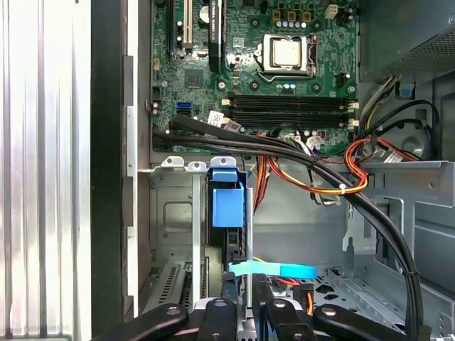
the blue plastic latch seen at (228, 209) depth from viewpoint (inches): 7.5
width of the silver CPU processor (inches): 1.9
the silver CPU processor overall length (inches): 2.9
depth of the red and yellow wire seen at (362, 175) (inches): 11.1
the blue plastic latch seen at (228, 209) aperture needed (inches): 0.8
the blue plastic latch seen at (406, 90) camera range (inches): 14.0
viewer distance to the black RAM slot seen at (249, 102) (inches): 12.9
